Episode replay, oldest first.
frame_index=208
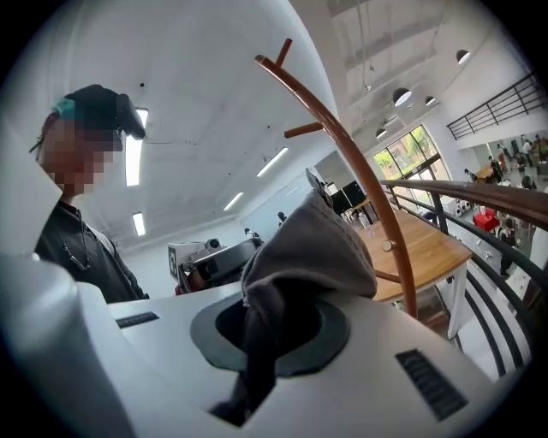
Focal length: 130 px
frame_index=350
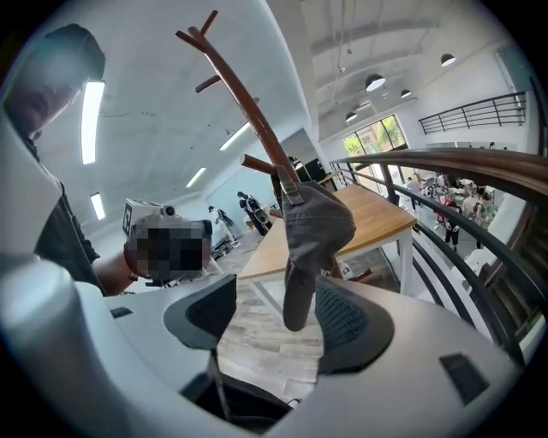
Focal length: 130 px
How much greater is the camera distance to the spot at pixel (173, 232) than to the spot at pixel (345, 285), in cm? 7.1 cm
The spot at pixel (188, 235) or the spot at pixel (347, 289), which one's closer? The spot at pixel (347, 289)
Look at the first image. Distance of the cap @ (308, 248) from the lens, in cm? 9.3 cm
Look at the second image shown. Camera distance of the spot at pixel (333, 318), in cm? 6.5 cm
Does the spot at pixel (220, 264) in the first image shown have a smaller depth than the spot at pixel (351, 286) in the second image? No
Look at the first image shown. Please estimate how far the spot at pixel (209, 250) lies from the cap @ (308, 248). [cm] 21.0 cm
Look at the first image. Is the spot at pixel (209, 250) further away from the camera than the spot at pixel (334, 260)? Yes
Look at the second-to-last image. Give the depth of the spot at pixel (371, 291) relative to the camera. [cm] 8.8 cm
